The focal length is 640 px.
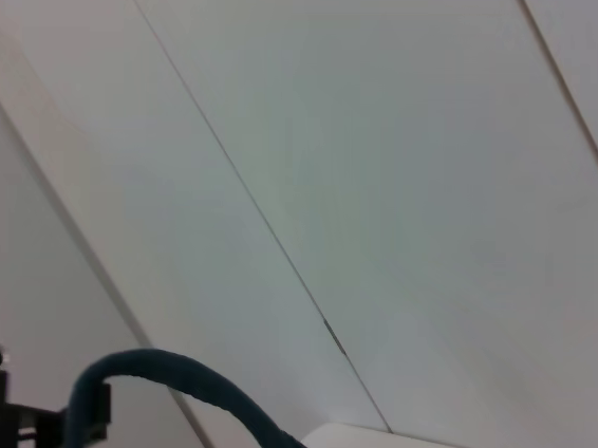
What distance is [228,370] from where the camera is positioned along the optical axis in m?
1.02

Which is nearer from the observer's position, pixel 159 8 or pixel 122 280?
pixel 159 8

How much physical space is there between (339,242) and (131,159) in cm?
40.3

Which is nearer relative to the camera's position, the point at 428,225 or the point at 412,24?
the point at 412,24

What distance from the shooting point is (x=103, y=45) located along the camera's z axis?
2.501 ft

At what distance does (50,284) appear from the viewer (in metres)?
1.37

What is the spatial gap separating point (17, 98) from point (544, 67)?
1076 millimetres

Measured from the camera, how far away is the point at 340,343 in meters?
0.69

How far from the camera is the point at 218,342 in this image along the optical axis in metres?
1.00

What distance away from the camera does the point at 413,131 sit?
457 millimetres

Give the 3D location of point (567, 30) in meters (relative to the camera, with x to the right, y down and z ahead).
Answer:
(0.142, -0.103, 0.344)

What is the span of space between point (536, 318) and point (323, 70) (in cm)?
24.2

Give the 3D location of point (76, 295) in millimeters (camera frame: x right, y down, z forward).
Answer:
(-478, 154, 1382)

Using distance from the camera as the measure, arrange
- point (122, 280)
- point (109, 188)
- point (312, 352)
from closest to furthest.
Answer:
point (312, 352), point (109, 188), point (122, 280)

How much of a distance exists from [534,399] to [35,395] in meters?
1.15

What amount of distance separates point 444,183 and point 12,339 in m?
1.16

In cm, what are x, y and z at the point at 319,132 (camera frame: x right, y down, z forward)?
(1.7, -7.6, 53.6)

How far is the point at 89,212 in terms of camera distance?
123.1cm

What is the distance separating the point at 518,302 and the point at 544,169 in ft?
0.37

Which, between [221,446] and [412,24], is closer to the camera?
[412,24]

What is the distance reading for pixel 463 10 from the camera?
38.3 centimetres

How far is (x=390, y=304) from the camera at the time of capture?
22.91 inches

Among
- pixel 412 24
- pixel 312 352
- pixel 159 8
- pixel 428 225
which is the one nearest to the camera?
pixel 412 24
